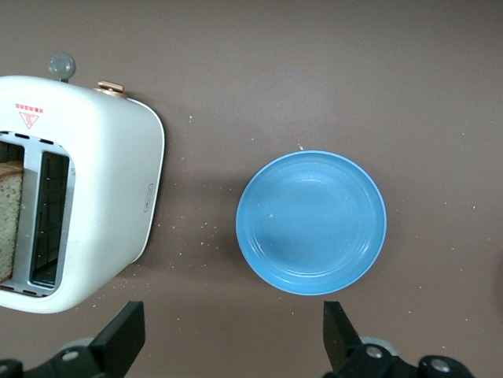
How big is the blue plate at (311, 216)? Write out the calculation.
Physical size: about 19.8 cm
Opposite edges: (236, 223), (386, 223)
Size in pixels = 386 - 236 = 150 px
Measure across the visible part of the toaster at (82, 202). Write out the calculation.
Physical size: about 20.6 cm
Opposite edges: (82, 87), (82, 301)
Size in pixels = 301 - 87 = 214 px
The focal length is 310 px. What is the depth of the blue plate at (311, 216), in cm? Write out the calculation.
Distance = focal length * physical size / size in pixels = 310 * 19.8 / 150 = 40.9 cm
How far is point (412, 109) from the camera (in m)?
0.399
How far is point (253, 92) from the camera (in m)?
0.405
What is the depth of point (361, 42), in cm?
38.9
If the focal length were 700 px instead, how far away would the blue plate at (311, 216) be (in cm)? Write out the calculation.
Distance = focal length * physical size / size in pixels = 700 * 19.8 / 150 = 92.4 cm
